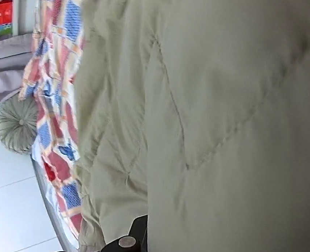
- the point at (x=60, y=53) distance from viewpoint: 63.5 cm
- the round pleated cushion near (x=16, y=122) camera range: 112.2 cm
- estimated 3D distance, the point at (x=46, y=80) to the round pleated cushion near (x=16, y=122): 48.7 cm
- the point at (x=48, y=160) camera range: 87.9 cm
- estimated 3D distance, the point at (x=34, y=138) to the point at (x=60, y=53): 68.0 cm
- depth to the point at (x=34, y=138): 112.5 cm
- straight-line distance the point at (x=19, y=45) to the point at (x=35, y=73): 34.5 cm
